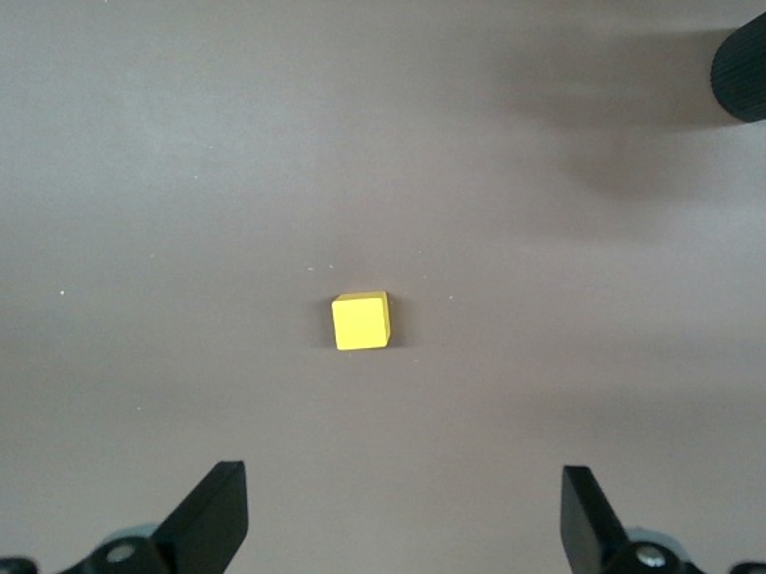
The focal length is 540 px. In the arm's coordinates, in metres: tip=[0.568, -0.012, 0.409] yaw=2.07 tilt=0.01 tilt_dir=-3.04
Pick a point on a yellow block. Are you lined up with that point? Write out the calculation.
Yellow block: pixel (362, 326)
Where the gripper would land: (428, 300)
Offset right in the image ≈ -0.064 m
Offset up in the image ≈ -0.019 m
Image right, in the arm's axes = (cos(yaw), sin(yaw)) = (cos(2.07), sin(2.07)) = (-0.479, 0.878)
Image up, in the arm's axes = (-sin(yaw), cos(yaw)) = (-0.878, -0.479)
Move = offset right * image right + offset up * image up = -0.064 * (-0.479, 0.878) + (-0.019) * (-0.878, -0.479) = (0.047, -0.047) m
New position = tip + move = (0.568, -0.012) + (0.047, -0.047) = (0.615, -0.059) m
Length of the move = sqrt(0.047^2 + (-0.047)^2) = 0.066 m
Lined up (within 0.02 m)? 0.066 >= 0.02, so no
